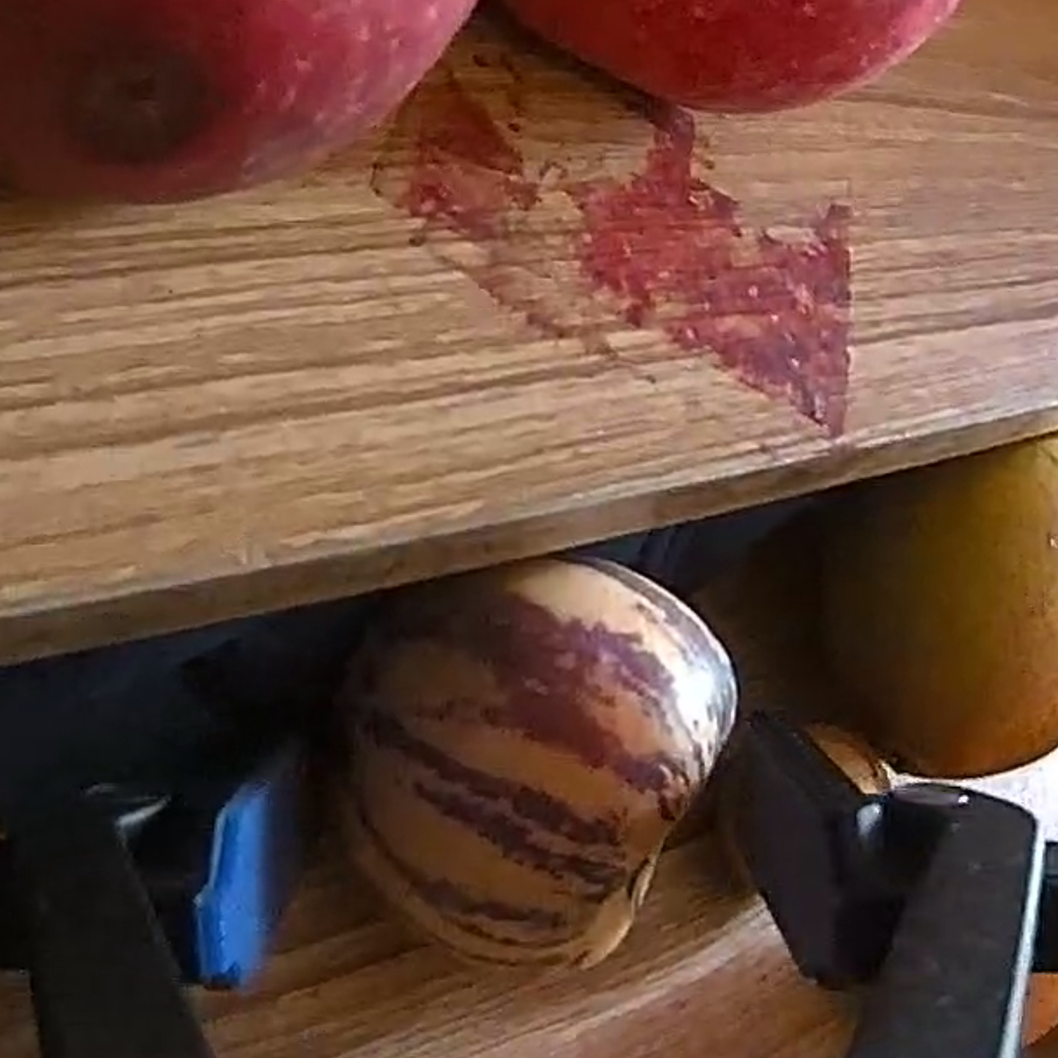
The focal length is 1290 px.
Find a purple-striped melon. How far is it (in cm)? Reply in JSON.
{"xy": [535, 724], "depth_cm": 13.4}
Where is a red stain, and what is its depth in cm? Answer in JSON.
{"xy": [583, 253], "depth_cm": 14.4}
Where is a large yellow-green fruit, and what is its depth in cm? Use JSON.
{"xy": [978, 583], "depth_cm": 18.8}
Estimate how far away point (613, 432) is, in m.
0.133
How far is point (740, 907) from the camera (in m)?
0.186
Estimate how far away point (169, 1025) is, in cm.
6.9
